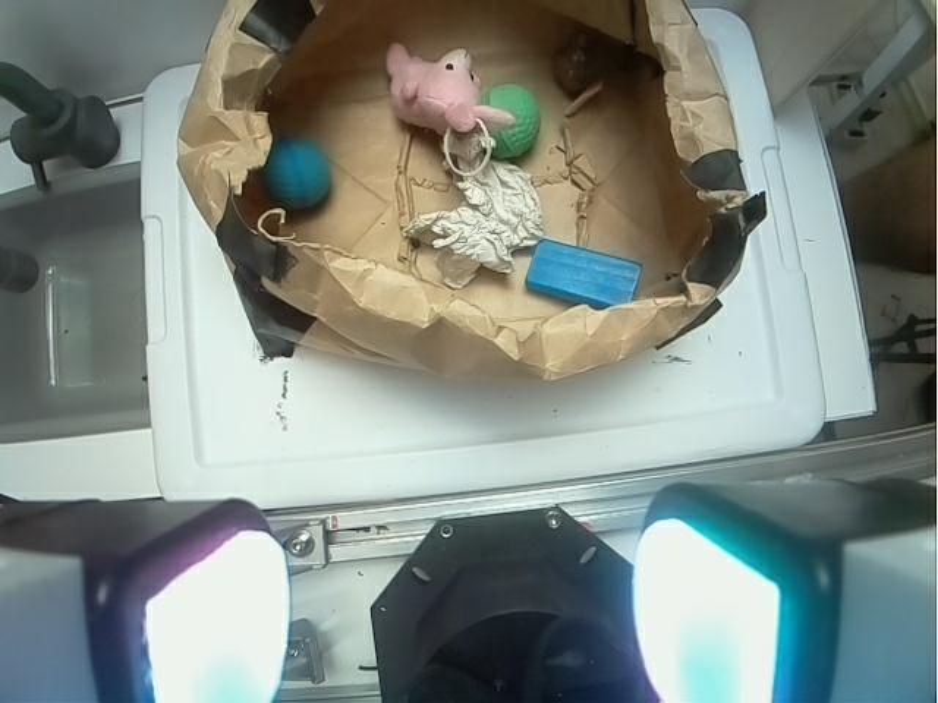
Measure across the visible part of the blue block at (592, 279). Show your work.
Real size ≈ 6.2 cm
Edge pixels: (531, 263), (636, 291)
Size in the image = √((636 - 531)² + (291 - 263)²) = 109 px
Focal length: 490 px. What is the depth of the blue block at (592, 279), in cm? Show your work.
Distance = focal length · real size / size in the image = 490 · 6.2 / 109 = 27.9 cm
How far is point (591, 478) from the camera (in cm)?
28.9
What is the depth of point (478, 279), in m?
0.300
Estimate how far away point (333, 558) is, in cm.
28.4
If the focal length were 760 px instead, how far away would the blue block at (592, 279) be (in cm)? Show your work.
Distance = focal length · real size / size in the image = 760 · 6.2 / 109 = 43.2 cm
